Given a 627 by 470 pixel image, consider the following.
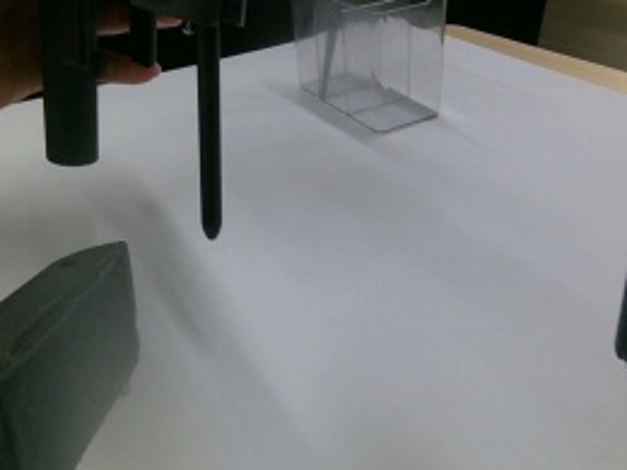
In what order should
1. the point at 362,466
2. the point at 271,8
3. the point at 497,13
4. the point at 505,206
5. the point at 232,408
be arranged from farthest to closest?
1. the point at 497,13
2. the point at 271,8
3. the point at 505,206
4. the point at 232,408
5. the point at 362,466

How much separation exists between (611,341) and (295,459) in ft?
0.436

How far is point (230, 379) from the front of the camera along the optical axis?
0.694 ft

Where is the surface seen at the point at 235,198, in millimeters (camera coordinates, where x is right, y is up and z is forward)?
(-47, 22, 322)

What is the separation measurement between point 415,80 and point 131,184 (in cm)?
20.7

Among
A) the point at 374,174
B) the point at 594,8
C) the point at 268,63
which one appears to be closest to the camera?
the point at 374,174

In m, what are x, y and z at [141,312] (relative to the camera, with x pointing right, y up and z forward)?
(-0.081, -0.036, 0.249)

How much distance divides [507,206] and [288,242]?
4.87 inches

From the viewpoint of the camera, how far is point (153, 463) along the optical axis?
18.5cm

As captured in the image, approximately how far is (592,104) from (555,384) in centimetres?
27.1

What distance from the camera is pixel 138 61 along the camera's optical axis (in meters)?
0.238

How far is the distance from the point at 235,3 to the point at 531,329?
168 mm

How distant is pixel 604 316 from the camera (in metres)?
0.217

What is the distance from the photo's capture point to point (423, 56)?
0.358m

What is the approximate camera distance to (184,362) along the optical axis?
22.1cm

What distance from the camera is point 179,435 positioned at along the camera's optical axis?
193 mm

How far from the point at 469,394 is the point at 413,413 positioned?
2.3cm

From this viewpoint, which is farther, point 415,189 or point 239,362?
point 415,189

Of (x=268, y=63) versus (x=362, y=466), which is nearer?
(x=362, y=466)

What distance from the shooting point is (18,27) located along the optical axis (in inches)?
9.85

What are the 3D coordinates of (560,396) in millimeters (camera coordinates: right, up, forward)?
(90, -59, 188)

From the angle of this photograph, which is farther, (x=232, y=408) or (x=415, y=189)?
(x=415, y=189)

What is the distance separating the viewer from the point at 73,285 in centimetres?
6.7
